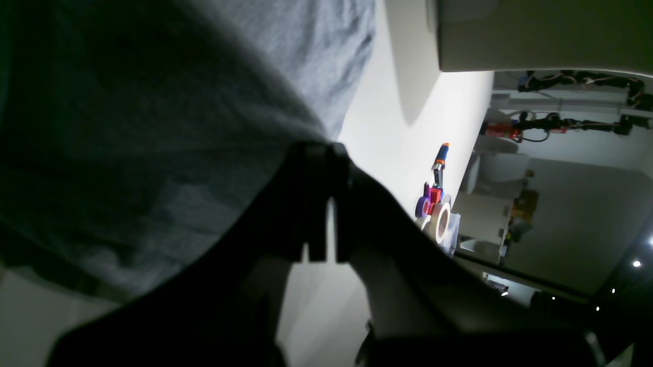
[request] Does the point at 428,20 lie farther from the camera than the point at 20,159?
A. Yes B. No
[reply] A
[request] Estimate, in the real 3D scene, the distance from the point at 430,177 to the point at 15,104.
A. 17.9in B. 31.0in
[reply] B
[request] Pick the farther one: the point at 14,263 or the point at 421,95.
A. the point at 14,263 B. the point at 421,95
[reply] B
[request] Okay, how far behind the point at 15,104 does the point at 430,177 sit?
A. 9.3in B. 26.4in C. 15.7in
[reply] B
